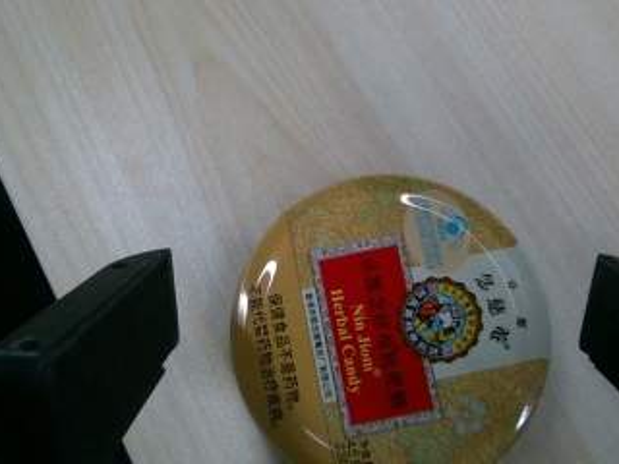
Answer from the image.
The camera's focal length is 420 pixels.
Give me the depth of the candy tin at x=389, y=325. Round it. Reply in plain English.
0.09 meters, roughly.

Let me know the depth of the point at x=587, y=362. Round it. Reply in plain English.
Its depth is about 0.11 meters.

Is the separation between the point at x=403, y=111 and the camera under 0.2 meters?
Yes

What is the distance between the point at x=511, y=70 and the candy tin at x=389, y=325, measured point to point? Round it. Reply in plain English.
Just about 0.08 meters.

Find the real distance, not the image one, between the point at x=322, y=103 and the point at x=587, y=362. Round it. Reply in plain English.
Approximately 0.10 meters.

